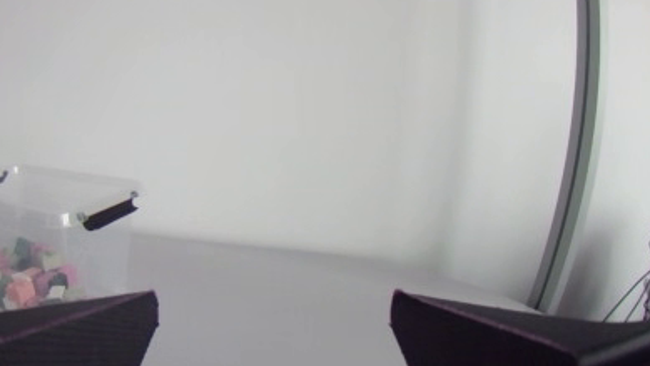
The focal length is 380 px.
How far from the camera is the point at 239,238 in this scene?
80.1cm

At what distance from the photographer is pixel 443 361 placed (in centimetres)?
7.4

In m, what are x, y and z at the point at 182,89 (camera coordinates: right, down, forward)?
(-0.288, -0.196, 0.728)

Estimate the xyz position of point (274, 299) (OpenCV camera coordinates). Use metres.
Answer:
(-0.077, 0.185, 0.577)

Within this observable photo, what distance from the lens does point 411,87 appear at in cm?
78.0

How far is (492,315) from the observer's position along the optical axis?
0.067 m

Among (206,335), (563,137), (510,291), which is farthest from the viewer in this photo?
(510,291)

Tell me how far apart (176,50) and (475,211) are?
753 mm

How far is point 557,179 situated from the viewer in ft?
2.834

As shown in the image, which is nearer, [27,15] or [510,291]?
[27,15]

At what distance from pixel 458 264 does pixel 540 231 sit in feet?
0.842

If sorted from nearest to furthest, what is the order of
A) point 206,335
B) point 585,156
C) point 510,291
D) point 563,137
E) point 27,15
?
point 206,335
point 585,156
point 27,15
point 563,137
point 510,291

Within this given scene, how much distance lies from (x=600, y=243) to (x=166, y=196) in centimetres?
121.5

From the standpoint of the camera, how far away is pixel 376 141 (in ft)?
2.603

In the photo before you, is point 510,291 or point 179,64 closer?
point 179,64

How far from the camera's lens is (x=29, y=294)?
13.85 inches

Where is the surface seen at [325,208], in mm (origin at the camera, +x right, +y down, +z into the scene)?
(0, 53, 809)

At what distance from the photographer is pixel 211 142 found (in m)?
0.757

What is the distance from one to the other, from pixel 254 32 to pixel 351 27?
199 millimetres

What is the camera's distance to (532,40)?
2.583ft

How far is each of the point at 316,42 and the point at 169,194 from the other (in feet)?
1.463

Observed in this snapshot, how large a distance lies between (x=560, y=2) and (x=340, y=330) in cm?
94.9

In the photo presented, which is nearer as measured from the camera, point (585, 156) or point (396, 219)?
point (585, 156)
